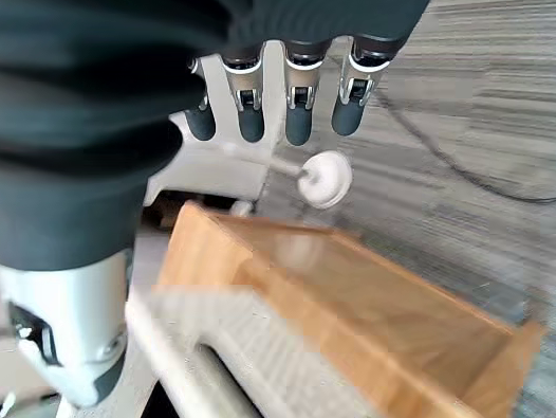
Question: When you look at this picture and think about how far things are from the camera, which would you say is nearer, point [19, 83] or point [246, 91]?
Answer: Point [19, 83].

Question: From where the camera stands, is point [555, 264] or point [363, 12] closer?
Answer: Point [363, 12].

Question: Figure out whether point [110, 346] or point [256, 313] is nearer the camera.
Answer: Point [110, 346].

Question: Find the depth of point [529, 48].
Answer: Around 60.8 centimeters.

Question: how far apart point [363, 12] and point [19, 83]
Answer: Around 6.5 centimeters.

